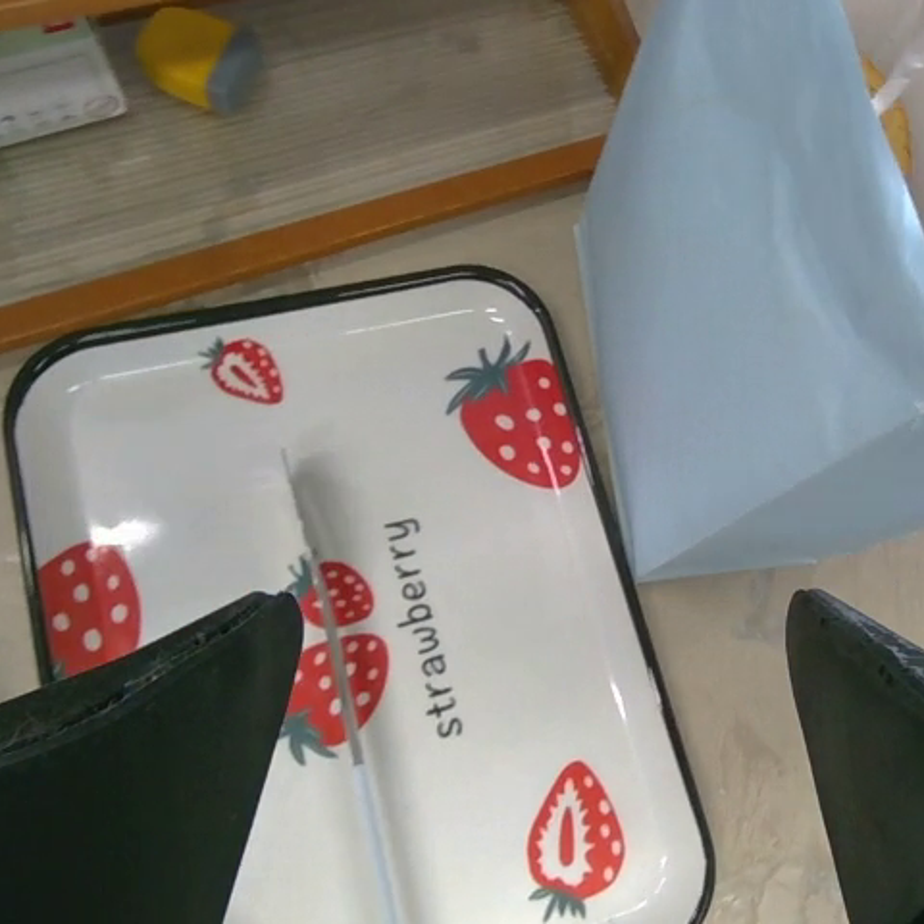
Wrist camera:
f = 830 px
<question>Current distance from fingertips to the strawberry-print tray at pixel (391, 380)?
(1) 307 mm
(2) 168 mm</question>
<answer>(1)</answer>
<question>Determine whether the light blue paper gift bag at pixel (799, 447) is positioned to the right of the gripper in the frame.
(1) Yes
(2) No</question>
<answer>(1)</answer>
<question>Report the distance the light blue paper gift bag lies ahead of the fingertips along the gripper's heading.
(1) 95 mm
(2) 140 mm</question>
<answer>(1)</answer>
